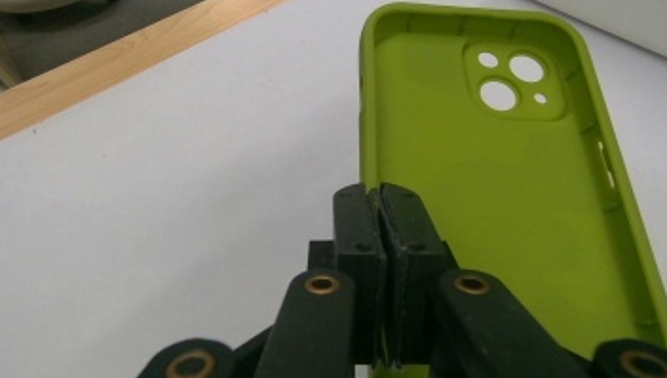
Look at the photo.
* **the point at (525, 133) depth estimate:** 116 millimetres
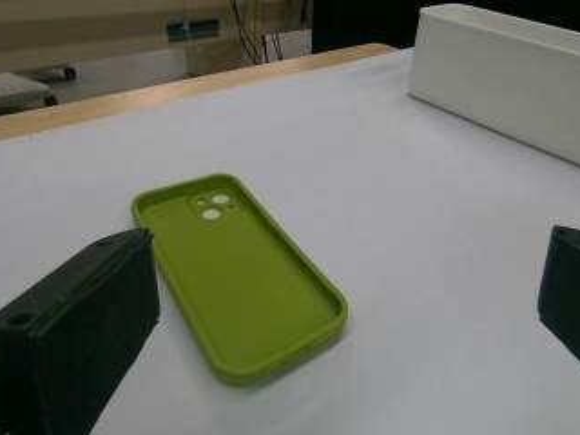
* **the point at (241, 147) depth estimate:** 351 millimetres
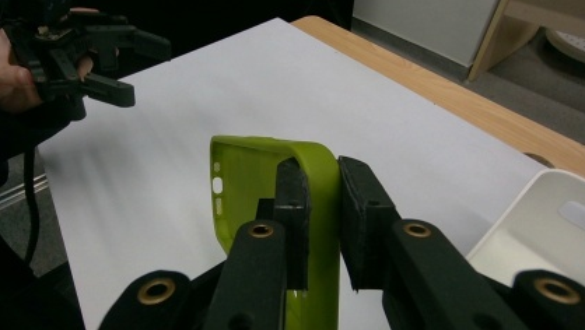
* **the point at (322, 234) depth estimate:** 92 millimetres
